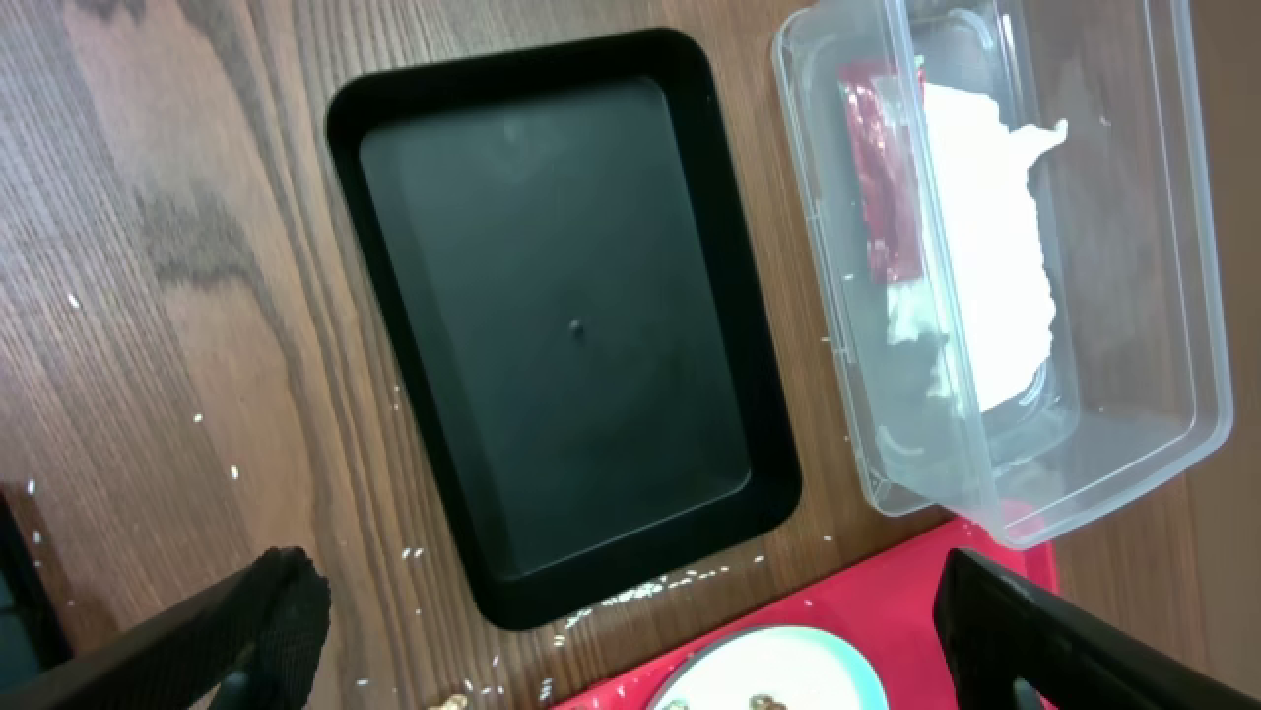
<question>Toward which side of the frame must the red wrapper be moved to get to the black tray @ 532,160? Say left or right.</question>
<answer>Left.</answer>
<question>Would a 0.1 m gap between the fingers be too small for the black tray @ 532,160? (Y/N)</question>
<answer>Y.</answer>
